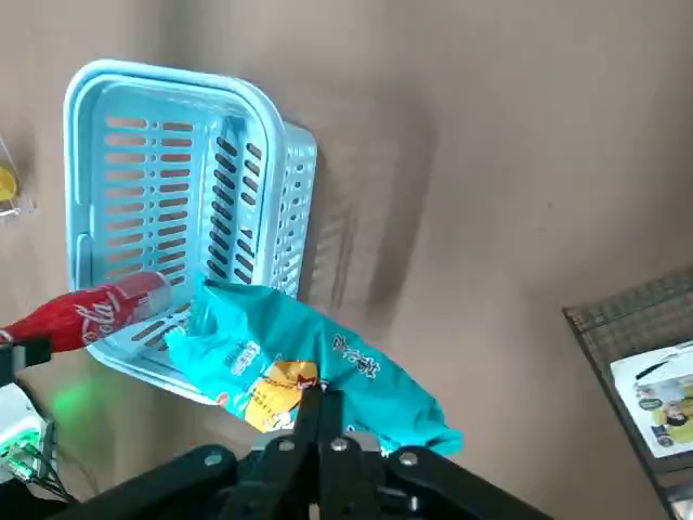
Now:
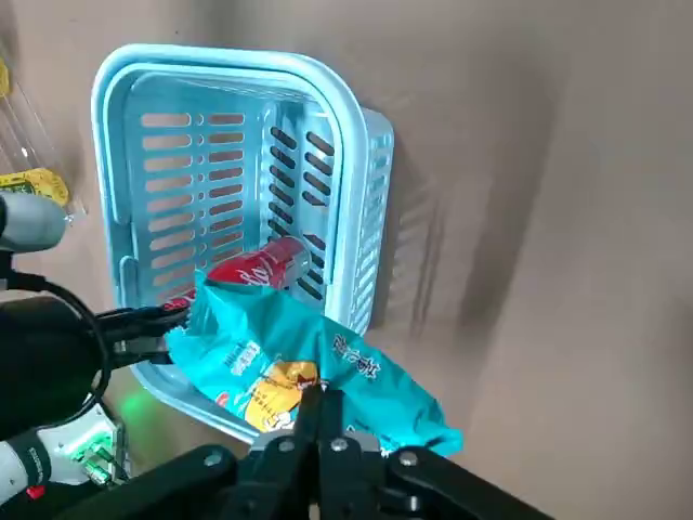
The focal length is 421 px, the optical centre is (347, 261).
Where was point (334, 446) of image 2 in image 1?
on the gripper
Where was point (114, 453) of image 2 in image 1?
[41, 449]
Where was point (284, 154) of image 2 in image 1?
[226, 160]
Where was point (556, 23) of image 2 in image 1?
[435, 73]
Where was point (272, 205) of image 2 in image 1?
[214, 203]
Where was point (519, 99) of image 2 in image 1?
[411, 126]
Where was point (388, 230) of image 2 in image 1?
[311, 225]
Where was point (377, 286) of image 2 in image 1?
[301, 273]
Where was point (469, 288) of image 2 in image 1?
[376, 276]
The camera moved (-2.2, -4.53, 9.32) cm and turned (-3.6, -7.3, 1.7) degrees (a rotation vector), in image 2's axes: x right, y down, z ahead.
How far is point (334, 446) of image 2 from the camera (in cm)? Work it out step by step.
Match in image 1: it moves with the camera, so can't triangulate
Estimated depth ≈ 10.7 cm
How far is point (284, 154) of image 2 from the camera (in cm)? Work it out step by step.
Match in image 1: (226, 160)
Lens distortion: small
With the camera's turn undone = (226, 160) rotated by (3.6, 7.3, -1.7) degrees = (278, 138)
Parallax in y = 138 - 154 = -16 px
Pixels from centre = 138 - 261 = -123 px
Depth = (focal length × move down - pixels from centre × move ahead) / parallax = (421 × (-4.53) - (-123) × 9.32) / (-16) = (-1907.13 - (-1146.36)) / (-16) = -760.77 / (-16) = 47.5 cm
